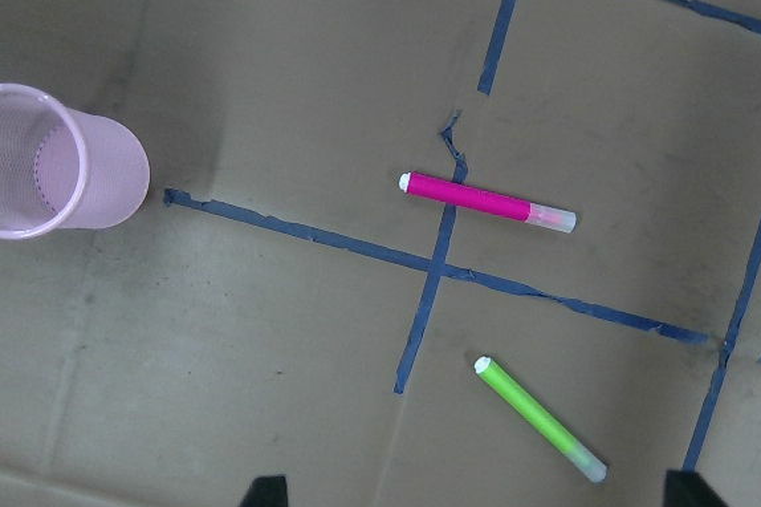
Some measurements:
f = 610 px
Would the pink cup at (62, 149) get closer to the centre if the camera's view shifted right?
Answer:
No.
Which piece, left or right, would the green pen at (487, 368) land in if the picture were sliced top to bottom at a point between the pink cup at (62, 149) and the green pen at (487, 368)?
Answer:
Right.
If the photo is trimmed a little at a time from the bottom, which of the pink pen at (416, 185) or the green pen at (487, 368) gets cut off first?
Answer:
The green pen.
